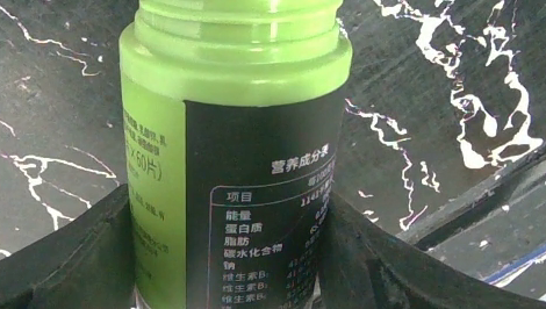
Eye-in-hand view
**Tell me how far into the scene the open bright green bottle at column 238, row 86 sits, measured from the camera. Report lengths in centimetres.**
The open bright green bottle at column 238, row 86 sits about 8.8 centimetres away.

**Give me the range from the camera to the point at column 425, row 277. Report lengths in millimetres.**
Maybe 84 millimetres.

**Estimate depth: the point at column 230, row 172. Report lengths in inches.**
It's roughly 3.8 inches from the lens.

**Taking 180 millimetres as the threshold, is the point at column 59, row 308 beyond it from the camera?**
No

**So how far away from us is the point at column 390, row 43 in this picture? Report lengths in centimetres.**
About 20.8 centimetres.

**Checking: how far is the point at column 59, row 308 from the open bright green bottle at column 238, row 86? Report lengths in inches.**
Just about 1.8 inches.

